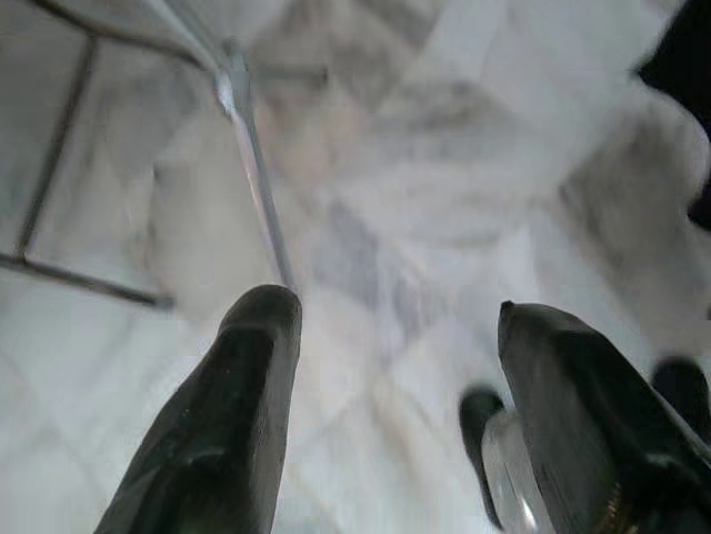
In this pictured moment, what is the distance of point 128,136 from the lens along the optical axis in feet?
2.971

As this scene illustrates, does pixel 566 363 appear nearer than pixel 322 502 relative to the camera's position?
Yes

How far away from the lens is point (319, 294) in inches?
29.57

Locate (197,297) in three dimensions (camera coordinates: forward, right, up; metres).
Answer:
(0.806, -0.284, -0.058)

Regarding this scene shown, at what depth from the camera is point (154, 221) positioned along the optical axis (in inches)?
33.72

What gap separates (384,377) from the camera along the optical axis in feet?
2.292

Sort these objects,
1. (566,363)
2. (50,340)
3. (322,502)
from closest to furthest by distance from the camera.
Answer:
1. (566,363)
2. (322,502)
3. (50,340)

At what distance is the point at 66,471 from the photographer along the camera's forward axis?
0.800 metres

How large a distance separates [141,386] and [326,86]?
0.644m

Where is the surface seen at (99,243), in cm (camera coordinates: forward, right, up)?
(86.8, -49.4, 4.1)

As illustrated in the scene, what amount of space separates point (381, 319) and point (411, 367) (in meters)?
0.087

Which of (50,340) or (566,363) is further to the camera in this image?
(50,340)

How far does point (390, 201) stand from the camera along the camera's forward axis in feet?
2.531

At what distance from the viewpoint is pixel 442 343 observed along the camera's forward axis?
0.694m

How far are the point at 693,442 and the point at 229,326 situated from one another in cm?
7.0

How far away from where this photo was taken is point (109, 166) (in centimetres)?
89.8

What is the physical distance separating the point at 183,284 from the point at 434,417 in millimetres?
491

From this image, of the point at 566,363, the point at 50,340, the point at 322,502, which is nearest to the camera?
the point at 566,363

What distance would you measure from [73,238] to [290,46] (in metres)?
0.566

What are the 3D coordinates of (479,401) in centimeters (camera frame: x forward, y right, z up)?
(65.3, 17.6, -19.7)

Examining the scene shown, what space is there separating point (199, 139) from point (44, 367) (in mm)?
518

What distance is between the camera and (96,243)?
0.869 m

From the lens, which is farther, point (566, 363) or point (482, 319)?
point (482, 319)
